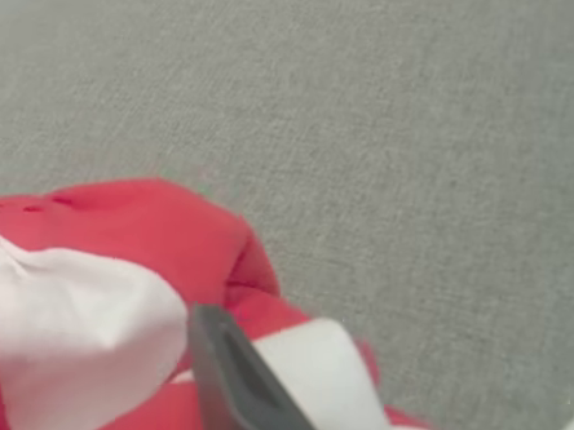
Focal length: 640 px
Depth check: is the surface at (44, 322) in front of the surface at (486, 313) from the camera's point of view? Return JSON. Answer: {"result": true}
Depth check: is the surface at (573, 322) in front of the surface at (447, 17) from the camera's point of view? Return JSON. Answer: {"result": true}
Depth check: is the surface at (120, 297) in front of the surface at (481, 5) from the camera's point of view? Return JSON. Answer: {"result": true}
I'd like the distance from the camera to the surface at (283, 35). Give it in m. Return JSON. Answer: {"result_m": 0.307}
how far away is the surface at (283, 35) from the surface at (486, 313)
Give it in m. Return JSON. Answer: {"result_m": 0.158}
